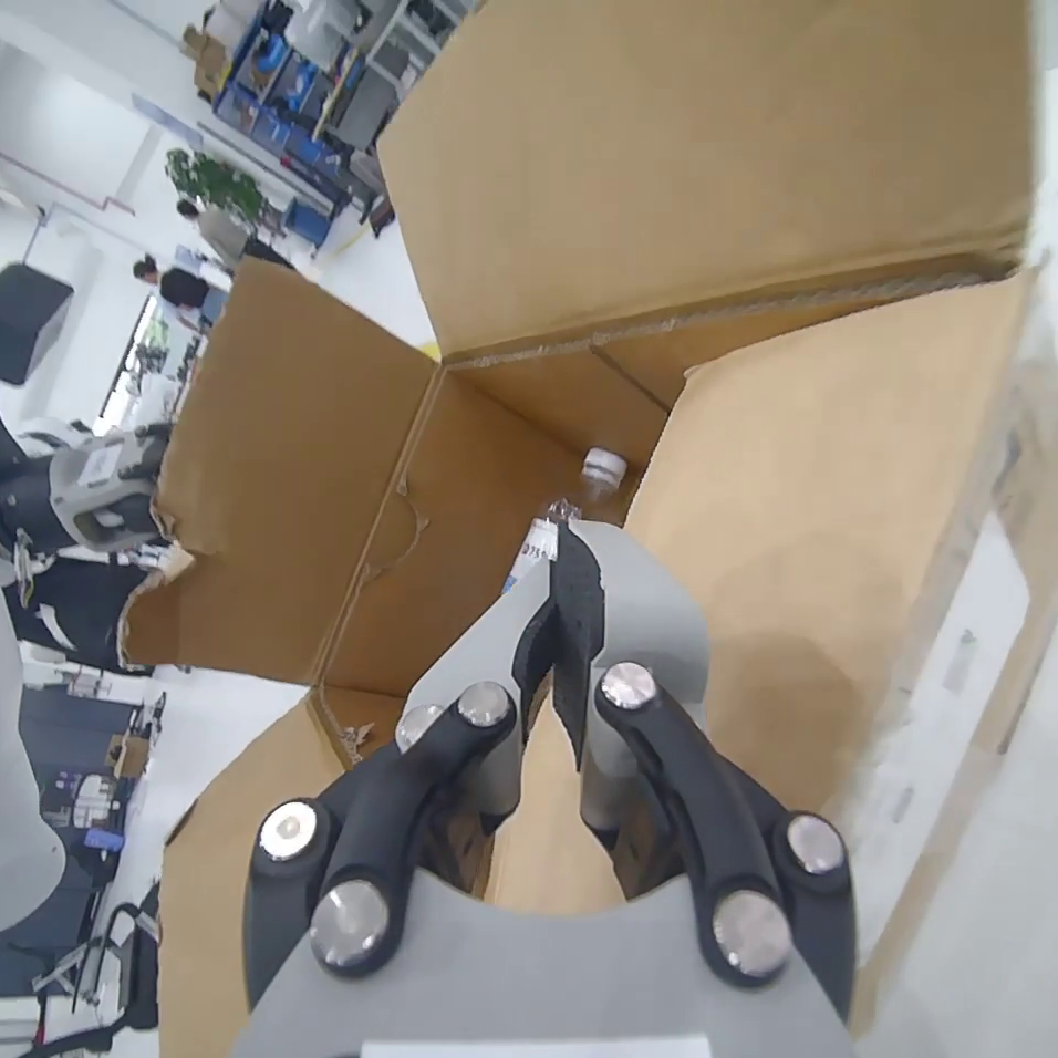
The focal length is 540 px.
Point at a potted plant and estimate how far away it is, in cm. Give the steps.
Pixel: (217, 184)
Edge pixels: (166, 163), (273, 210)
Size in the image = sqrt((273 - 166)**2 + (210 - 163)**2) = 117 px
Physical size ~ 115.8 cm
Depth = focal length * physical size / size in the image = 540 * 115.8 / 117 = 534.5 cm
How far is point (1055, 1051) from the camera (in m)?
0.161
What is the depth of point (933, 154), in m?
0.104
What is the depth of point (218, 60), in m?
4.316
